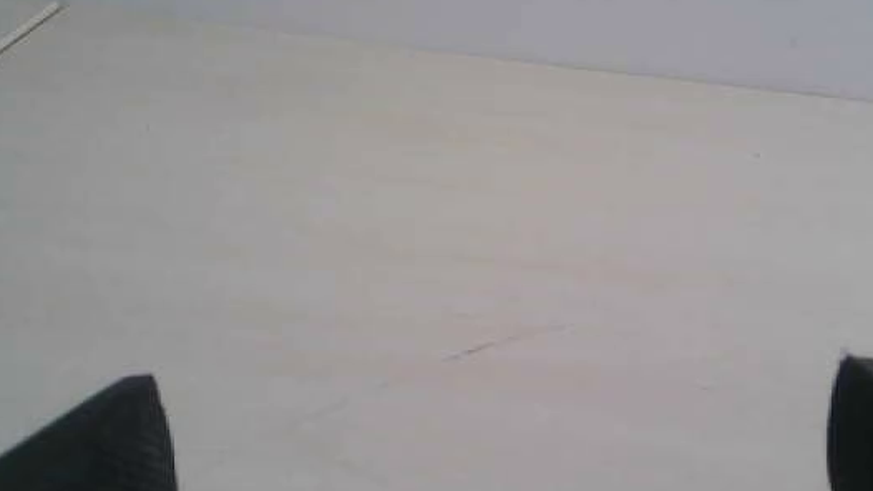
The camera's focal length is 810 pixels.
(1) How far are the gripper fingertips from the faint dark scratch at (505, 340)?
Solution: 0.286 metres
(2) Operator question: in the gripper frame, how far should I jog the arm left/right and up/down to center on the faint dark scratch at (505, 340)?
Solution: 0.005 metres right, then 0.132 metres down
